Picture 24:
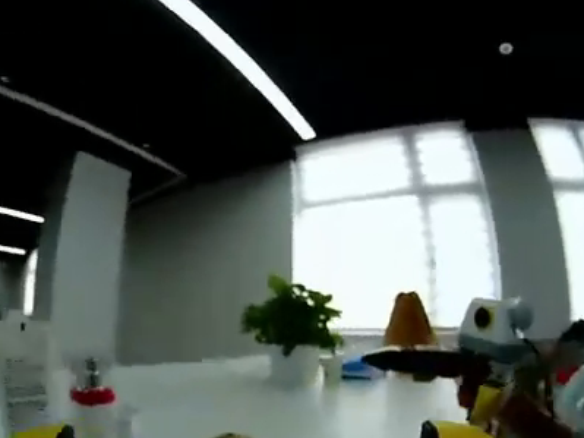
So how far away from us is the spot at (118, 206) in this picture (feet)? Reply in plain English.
The estimated depth of the spot at (118, 206) from the camera is 9.5ft.
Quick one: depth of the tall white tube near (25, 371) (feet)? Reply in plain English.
Relative to the camera, the tall white tube near (25, 371) sits at a depth of 0.5ft.
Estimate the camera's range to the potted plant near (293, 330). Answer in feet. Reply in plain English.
Relative to the camera, the potted plant near (293, 330) sits at a depth of 3.2ft.
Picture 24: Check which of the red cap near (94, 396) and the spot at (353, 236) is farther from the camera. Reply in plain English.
Out of the red cap near (94, 396) and the spot at (353, 236), the one further from the camera is the spot at (353, 236).
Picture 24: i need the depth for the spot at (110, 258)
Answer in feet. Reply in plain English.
The distance between the camera and the spot at (110, 258) comes out to 8.8ft.
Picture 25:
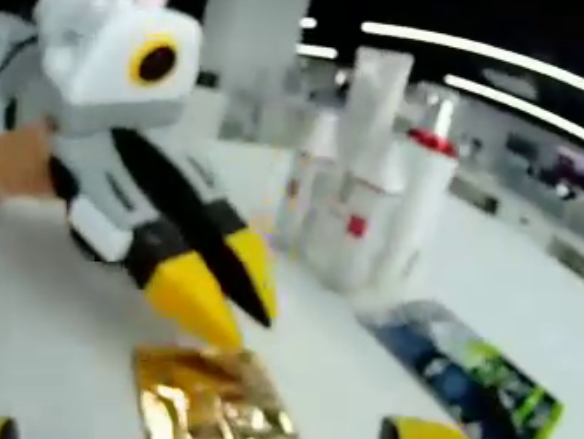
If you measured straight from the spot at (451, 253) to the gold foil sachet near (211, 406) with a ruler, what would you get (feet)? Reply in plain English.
Straight-line distance, the spot at (451, 253) to the gold foil sachet near (211, 406): 1.4ft.
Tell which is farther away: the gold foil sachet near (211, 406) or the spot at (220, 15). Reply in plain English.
Of the gold foil sachet near (211, 406) and the spot at (220, 15), the more remote from the camera is the spot at (220, 15).
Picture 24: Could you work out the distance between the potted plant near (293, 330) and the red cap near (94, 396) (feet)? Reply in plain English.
Between the potted plant near (293, 330) and the red cap near (94, 396), the distance is 2.7ft.
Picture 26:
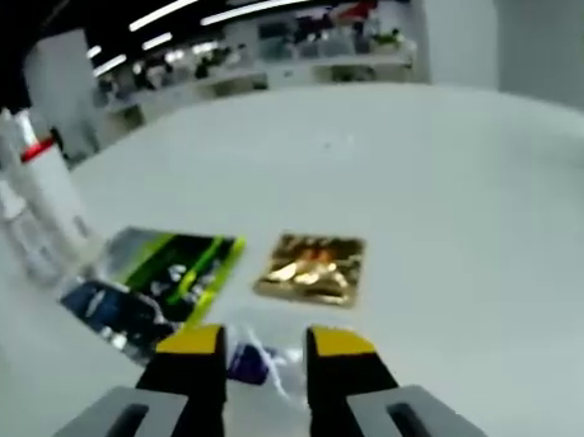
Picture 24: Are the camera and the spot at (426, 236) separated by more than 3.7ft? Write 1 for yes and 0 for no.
1
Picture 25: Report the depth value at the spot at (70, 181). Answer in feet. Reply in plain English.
Looking through the camera, the spot at (70, 181) is about 0.5ft away.
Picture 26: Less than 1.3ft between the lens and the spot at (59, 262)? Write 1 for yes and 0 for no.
1
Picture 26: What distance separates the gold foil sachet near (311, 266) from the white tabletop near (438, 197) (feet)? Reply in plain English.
The 3D distance between the gold foil sachet near (311, 266) and the white tabletop near (438, 197) comes to 0.5ft.
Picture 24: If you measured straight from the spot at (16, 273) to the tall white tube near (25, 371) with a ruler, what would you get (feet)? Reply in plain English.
A string stretched from the spot at (16, 273) to the tall white tube near (25, 371) would measure 17.1ft.
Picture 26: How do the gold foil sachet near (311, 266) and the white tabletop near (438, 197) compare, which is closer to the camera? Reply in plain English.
Comparing the gold foil sachet near (311, 266) and the white tabletop near (438, 197), the smaller distance from the camera belongs to the gold foil sachet.
